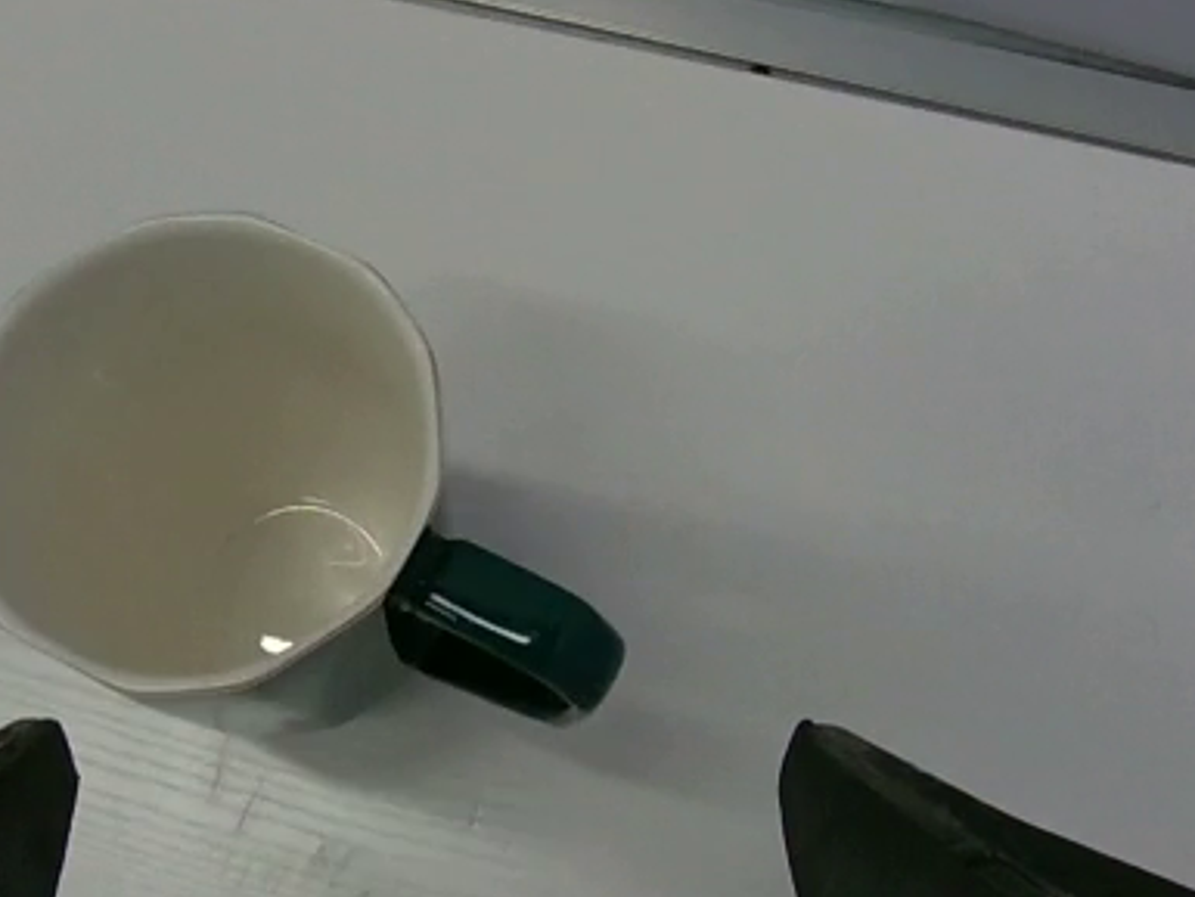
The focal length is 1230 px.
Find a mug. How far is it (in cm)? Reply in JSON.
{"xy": [197, 448], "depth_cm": 22.4}
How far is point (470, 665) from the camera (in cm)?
21.2
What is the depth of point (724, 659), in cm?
29.4
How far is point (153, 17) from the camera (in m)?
0.357
